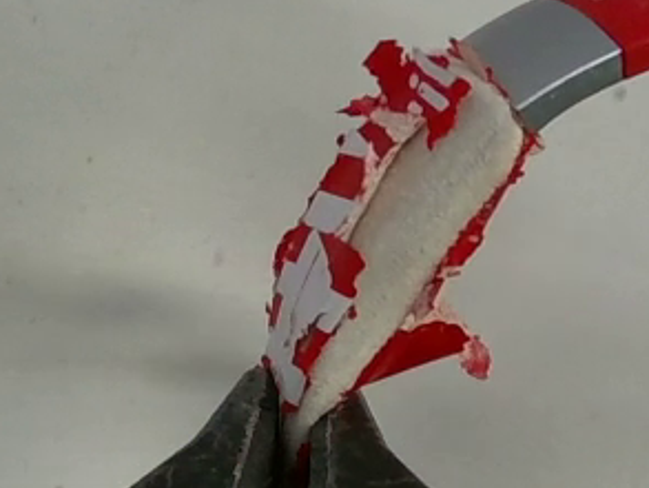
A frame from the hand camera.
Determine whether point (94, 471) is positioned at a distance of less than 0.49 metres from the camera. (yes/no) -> yes
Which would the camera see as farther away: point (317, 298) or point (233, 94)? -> point (233, 94)
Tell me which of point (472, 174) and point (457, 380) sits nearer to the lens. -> point (472, 174)
